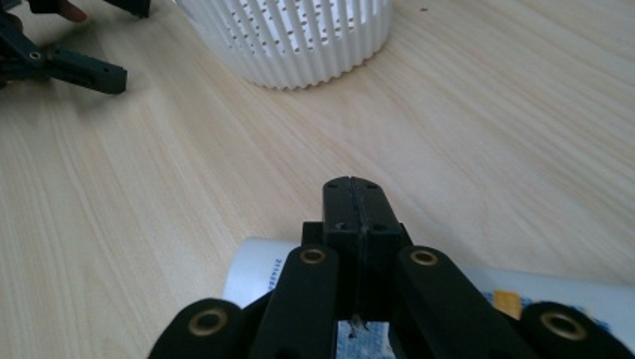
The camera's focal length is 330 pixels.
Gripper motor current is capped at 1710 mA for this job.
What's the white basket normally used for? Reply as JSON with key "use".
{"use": "holding and storing small items"}
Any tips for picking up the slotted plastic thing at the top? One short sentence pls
Pinch it gently by the rim so the thin plastic doesn't bend.
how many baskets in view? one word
One
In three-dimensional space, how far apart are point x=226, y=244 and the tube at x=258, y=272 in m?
about 0.054 metres
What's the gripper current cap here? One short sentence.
The gripper current is capped at 1710 mA.
